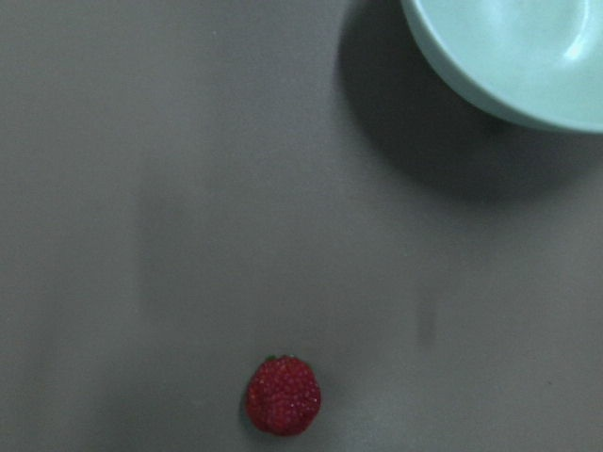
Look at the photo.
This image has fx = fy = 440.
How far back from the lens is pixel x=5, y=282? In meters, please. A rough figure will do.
Roughly 0.20 meters
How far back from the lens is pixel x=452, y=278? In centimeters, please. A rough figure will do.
Roughly 20 centimeters
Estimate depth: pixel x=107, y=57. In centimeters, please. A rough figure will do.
Roughly 20 centimeters
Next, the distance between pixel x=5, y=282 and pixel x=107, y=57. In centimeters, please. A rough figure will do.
Roughly 11 centimeters
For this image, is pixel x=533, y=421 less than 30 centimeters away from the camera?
Yes
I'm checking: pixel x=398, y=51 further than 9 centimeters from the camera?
Yes
